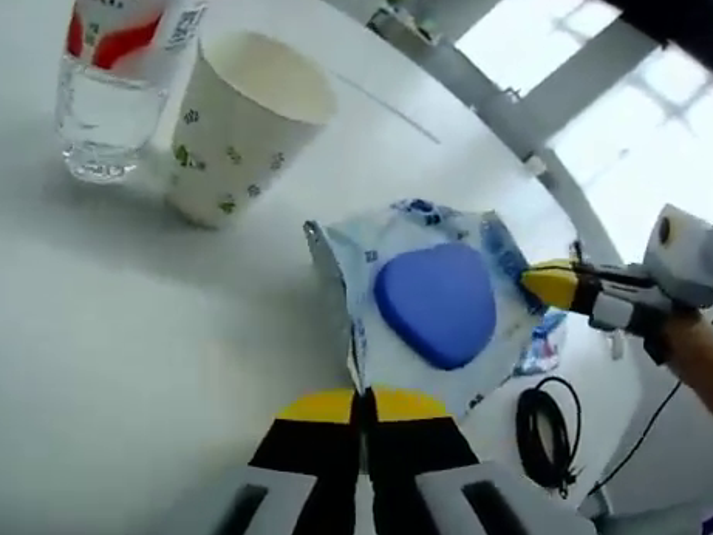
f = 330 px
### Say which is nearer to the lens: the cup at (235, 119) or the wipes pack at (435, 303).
Looks like the cup.

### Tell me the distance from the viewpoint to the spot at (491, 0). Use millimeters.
I'd estimate 2997 millimeters.

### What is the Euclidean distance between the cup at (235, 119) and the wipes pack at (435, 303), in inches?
Somewhere around 5.5 inches.

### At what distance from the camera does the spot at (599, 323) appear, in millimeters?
Estimated at 196 millimeters.

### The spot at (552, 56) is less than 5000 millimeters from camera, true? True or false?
True.

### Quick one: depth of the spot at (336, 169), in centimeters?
25.9 centimeters from the camera.

